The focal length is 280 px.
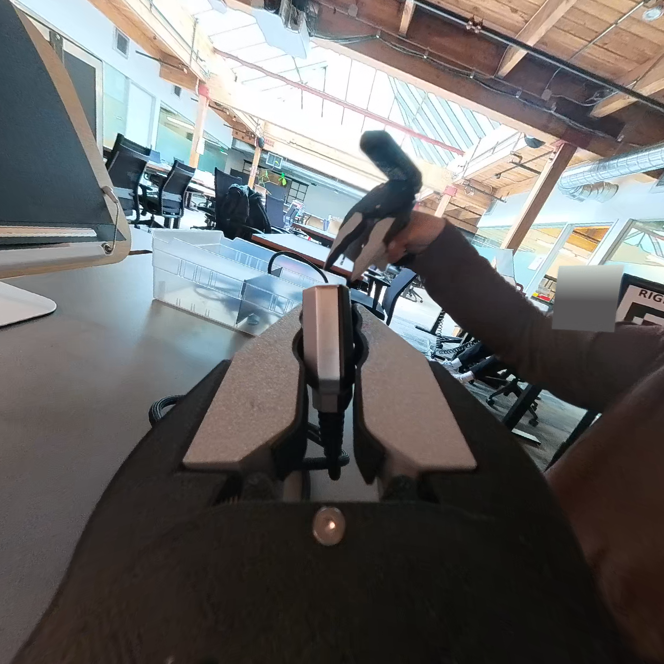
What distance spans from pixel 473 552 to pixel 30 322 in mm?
410

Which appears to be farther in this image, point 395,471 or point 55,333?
point 55,333

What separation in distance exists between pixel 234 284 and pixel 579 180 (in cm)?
519.4

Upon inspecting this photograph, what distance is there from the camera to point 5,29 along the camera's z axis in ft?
0.79

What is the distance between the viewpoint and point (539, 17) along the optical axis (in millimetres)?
2628

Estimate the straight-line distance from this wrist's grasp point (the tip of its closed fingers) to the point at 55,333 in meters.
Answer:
0.31

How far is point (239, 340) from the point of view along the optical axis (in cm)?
40.1

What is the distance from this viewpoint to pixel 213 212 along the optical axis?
385.8cm

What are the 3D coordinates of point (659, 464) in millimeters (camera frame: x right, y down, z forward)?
(322, 131, 274)

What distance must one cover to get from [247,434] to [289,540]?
0.091ft

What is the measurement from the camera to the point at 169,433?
0.07m

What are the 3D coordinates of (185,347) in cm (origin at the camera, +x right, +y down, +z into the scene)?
(-17.8, 1.9, 33.8)

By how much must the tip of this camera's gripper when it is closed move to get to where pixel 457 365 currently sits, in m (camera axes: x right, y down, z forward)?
(1.234, 0.340, 2.583)

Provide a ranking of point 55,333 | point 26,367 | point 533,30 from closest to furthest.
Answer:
1. point 26,367
2. point 55,333
3. point 533,30

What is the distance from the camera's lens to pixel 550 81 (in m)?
3.29

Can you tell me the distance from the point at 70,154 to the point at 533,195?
4.95 m

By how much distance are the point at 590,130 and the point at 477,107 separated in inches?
53.70

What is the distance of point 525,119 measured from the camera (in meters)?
3.46

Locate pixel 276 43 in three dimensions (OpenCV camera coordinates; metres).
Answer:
(-0.640, -3.348, 3.232)

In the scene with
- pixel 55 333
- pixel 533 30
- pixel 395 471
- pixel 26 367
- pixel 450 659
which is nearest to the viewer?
pixel 450 659

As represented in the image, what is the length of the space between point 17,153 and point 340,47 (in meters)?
4.59

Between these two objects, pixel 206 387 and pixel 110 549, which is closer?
pixel 110 549

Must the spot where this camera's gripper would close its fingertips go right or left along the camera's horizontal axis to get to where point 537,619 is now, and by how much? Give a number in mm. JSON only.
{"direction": "right", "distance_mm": 30}

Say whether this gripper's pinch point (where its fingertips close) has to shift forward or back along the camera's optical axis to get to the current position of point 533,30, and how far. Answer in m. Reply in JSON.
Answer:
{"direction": "forward", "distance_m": 2.497}

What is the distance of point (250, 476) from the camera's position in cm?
6.3

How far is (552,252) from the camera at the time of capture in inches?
189.19

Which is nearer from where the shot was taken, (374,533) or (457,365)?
(374,533)
